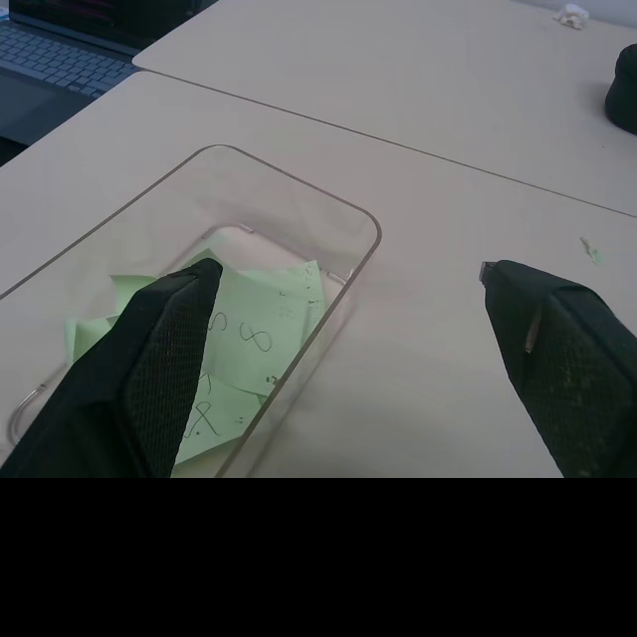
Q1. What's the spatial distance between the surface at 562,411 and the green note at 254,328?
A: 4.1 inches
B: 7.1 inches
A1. B

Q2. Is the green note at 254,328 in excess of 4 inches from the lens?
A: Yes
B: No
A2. A

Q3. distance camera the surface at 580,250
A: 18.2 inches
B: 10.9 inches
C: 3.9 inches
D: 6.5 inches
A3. B

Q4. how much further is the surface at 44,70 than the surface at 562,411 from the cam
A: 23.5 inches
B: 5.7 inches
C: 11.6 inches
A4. A

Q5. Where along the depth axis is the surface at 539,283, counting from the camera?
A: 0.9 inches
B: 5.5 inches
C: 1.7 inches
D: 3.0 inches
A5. D

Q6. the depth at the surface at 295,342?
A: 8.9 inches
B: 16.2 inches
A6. A

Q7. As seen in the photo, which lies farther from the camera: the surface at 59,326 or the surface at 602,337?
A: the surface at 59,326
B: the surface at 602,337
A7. A

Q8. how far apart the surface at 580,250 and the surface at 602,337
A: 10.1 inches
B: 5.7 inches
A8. A

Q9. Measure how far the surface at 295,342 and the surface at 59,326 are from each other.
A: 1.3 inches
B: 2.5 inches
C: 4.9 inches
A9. C

